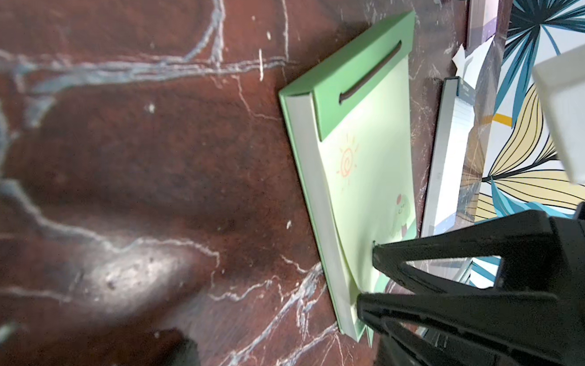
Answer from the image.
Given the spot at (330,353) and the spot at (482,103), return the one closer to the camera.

The spot at (330,353).

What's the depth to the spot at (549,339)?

Approx. 0.095 meters.

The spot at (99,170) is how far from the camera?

Approx. 0.068 meters.

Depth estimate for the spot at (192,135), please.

Approx. 0.085 meters.

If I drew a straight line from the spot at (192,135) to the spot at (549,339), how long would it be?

Approx. 0.124 meters.

